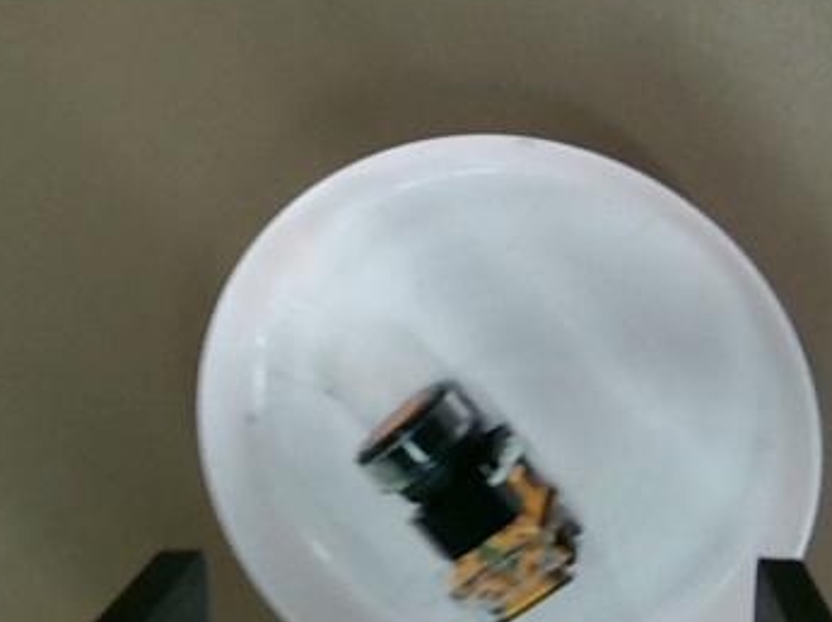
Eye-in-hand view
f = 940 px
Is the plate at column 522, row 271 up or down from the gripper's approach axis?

up

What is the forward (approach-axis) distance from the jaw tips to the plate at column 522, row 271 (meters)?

0.117m

